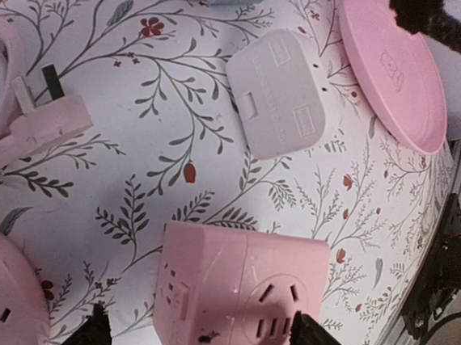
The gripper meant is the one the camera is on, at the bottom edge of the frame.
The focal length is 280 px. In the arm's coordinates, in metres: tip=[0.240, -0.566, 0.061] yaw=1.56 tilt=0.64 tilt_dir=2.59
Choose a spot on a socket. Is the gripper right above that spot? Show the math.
Socket: at (233, 286)
Where the gripper would land: (200, 329)
Error right in the image ≈ 0.008 m
Error up in the image ≈ 0.019 m
Image right, in the arm's axes = (cos(yaw), sin(yaw)) = (cos(1.56), sin(1.56)) = (0.011, 1.000)
Image up, in the arm's axes = (-sin(yaw), cos(yaw)) = (-1.000, 0.011)
Move = error right × image right + error up × image up = 0.008 × (0.011, 1.000) + 0.019 × (-1.000, 0.011) = (-0.019, 0.008) m
Goal = tip + move = (0.240, -0.566) + (-0.019, 0.008) = (0.221, -0.558) m
Distance to move = √((-0.019)² + 0.008²) = 0.021 m
Lined up (within 0.02 m)? 0.021 ≥ 0.02, so no
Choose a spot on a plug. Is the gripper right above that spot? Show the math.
Plug: at (46, 125)
Where the gripper would land: (200, 329)
Error right in the image ≈ -0.059 m
Error up in the image ≈ 0.076 m
Image right, in the arm's axes = (cos(yaw), sin(yaw)) = (cos(1.56), sin(1.56)) = (0.011, 1.000)
Image up, in the arm's axes = (-sin(yaw), cos(yaw)) = (-1.000, 0.011)
Move = error right × image right + error up × image up = -0.059 × (0.011, 1.000) + 0.076 × (-1.000, 0.011) = (-0.077, -0.058) m
Goal = tip + move = (0.240, -0.566) + (-0.077, -0.058) = (0.163, -0.624) m
Distance to move = √((-0.077)² + (-0.058)²) = 0.096 m
Lined up (within 0.02 m)? 0.096 ≥ 0.02, so no
